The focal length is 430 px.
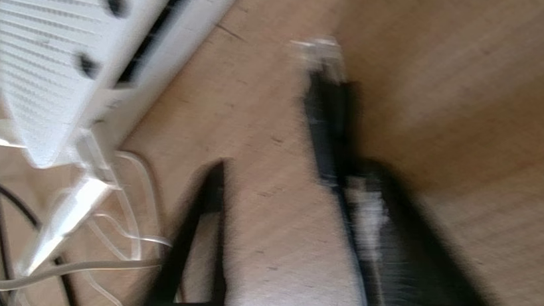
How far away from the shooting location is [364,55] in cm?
12.2

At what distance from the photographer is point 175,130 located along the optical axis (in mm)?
183

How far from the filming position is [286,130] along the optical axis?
0.144 metres

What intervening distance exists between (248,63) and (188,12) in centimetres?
2.5

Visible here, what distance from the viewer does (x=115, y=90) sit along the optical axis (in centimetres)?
16.3

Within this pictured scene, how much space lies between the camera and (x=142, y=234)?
0.706 feet

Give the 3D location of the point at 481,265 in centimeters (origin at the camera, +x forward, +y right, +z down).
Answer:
(11.0, 5.4, 2.9)

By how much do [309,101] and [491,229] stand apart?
59 millimetres

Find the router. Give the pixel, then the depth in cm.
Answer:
[86, 34], 14.4 cm

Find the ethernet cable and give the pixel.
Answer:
(329, 120)

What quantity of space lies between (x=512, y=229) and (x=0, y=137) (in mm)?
233

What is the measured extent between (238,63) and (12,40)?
0.344 ft

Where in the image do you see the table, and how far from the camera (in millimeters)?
(531, 113), 98 millimeters

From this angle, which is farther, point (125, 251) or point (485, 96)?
point (125, 251)

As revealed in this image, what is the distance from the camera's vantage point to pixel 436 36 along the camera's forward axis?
0.356 ft

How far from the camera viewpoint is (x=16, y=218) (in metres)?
0.323

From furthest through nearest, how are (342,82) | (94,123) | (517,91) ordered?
(94,123), (342,82), (517,91)

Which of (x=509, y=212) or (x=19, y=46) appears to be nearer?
(x=509, y=212)

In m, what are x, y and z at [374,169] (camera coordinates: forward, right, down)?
(0.121, 0.029, 0.005)

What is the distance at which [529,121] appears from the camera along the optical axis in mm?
99
